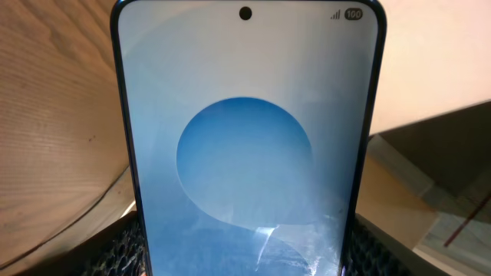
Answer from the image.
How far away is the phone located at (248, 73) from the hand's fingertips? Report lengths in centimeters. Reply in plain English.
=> About 5.8 cm straight-line.
